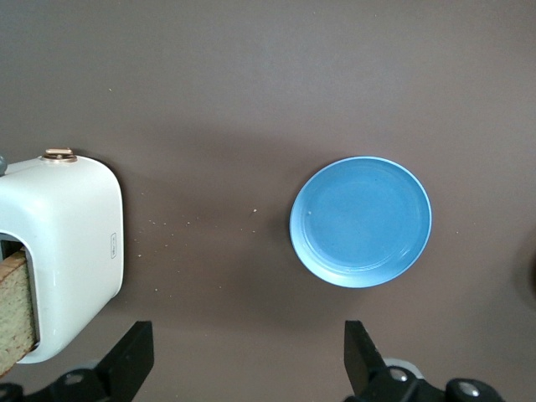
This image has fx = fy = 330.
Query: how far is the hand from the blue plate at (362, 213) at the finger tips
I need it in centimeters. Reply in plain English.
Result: The blue plate at (362, 213) lies roughly 34.4 cm from the fingertips.
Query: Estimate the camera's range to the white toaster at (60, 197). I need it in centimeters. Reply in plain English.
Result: The camera is separated from the white toaster at (60, 197) by 35.1 cm.
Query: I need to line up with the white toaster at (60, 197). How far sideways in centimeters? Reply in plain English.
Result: The left-right offset of the white toaster at (60, 197) with respect to the end effector is 21.9 cm to the left.
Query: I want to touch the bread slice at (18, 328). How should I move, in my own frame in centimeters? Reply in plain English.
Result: For the tool tip to get to the bread slice at (18, 328), move it 26.0 cm to the left, 8.5 cm down and 17.2 cm forward.
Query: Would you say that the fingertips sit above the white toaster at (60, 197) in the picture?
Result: No.
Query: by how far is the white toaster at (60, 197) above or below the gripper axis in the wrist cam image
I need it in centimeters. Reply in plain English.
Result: In gripper coordinates, the vertical delta from the gripper's pointing axis to the white toaster at (60, 197) is 5.4 cm up.
